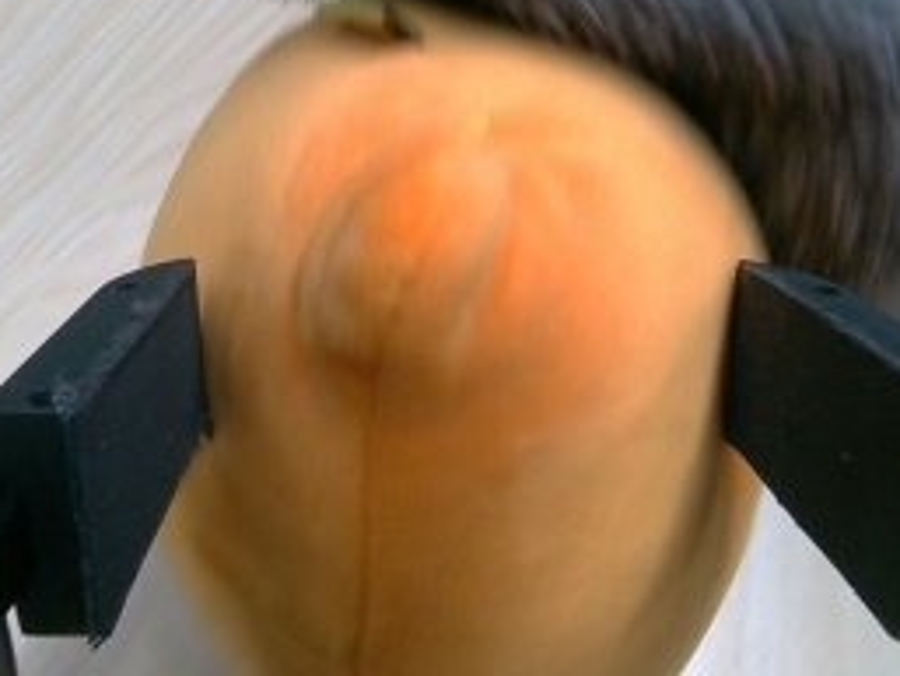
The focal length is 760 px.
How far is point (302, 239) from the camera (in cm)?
8.6
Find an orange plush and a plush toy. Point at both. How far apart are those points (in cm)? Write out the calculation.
Orange plush: at (453, 211), depth ≈ 7.9 cm
Plush toy: at (628, 89), depth ≈ 9.7 cm
Difference across the image ≈ 2.9 cm
Depth difference = 9.7 − 7.9 = 1.8 cm
Distance = √(difference across the image² + depth difference²) = √(2.9² + 1.8²) = 3.4 cm
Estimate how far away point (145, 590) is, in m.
0.165
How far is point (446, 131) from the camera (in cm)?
8.5
